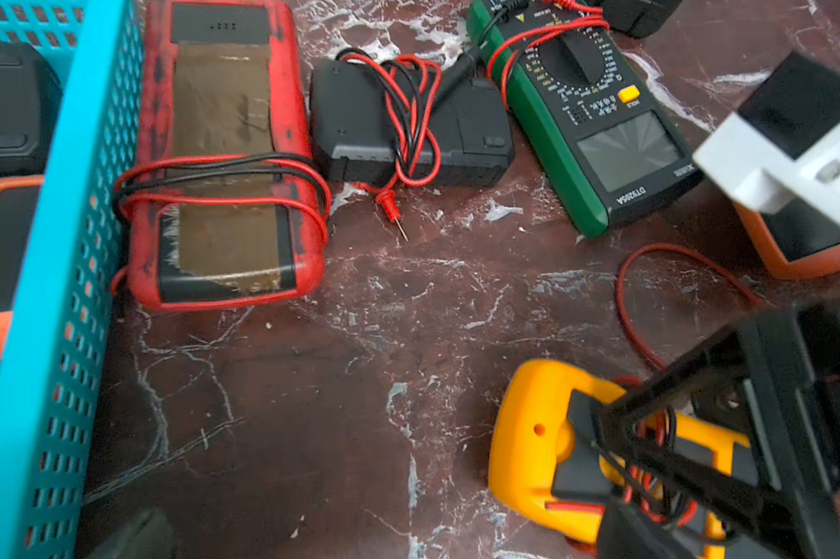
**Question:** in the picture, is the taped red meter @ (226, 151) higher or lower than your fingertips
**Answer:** higher

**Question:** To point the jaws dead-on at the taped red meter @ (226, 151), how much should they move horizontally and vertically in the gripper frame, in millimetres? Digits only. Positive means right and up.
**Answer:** [-81, 36]

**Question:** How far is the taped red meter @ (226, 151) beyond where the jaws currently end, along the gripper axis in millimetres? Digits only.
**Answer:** 166

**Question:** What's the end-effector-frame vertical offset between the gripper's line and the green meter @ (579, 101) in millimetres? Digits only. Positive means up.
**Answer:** 51

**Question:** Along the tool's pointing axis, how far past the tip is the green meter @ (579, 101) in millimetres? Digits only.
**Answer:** 228

